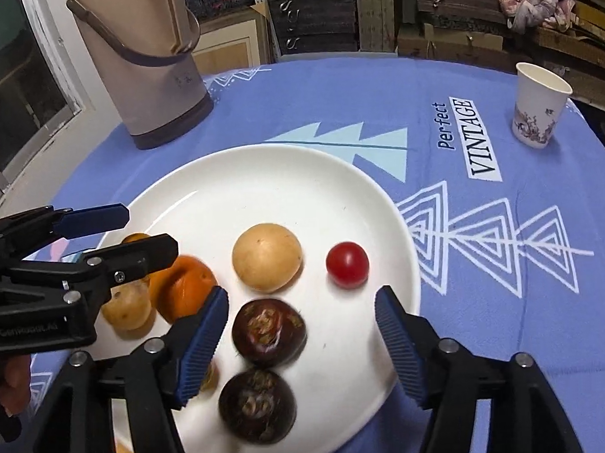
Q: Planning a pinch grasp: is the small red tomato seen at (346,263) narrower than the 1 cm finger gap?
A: Nope
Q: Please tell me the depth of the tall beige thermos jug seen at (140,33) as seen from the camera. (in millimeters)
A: 260 mm
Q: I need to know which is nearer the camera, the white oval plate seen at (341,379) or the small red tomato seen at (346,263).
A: The white oval plate
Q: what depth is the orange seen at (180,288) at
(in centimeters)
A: 14.0 cm
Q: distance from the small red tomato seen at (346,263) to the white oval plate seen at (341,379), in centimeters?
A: 6.7 cm
